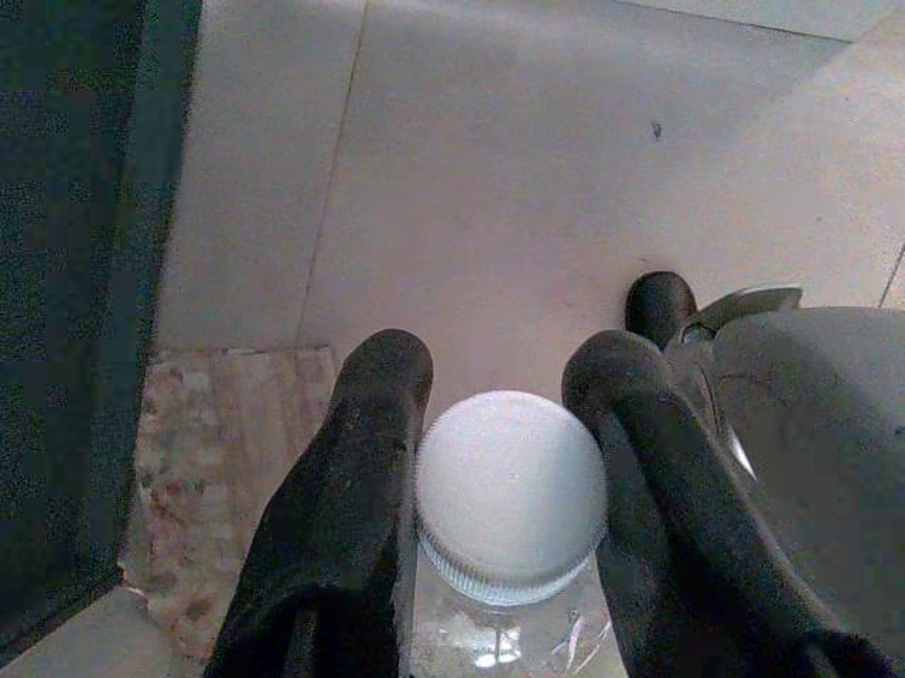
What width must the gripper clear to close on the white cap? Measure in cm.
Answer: 2.4
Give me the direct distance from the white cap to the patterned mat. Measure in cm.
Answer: 69.3
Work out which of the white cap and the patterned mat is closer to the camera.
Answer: white cap
